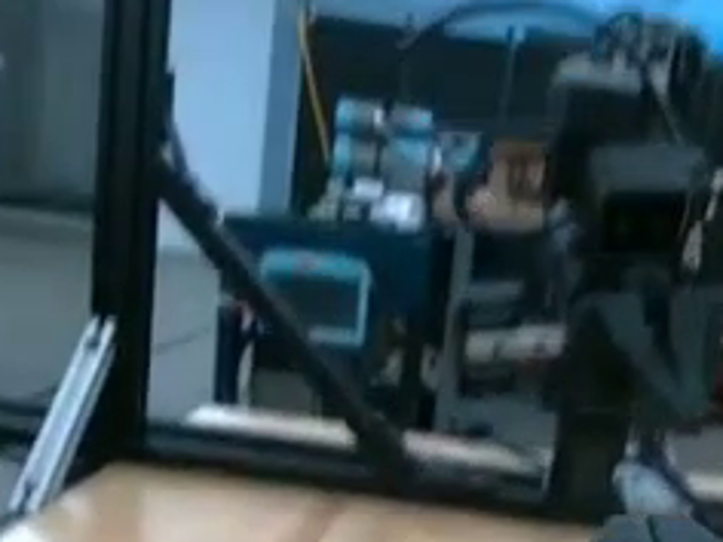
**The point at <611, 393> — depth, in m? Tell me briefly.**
0.44 meters or so.

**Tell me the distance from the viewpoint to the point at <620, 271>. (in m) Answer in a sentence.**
I'd say 0.46 meters.

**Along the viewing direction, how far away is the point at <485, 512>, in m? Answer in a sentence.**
Its depth is about 0.71 meters.

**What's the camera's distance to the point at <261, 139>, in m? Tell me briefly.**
About 5.06 meters.

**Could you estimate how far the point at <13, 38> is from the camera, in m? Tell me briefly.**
Roughly 5.09 meters.

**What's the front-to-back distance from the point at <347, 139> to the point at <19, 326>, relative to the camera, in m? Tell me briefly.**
1.07 meters farther.

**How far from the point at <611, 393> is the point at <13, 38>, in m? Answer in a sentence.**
My estimate is 5.06 meters.

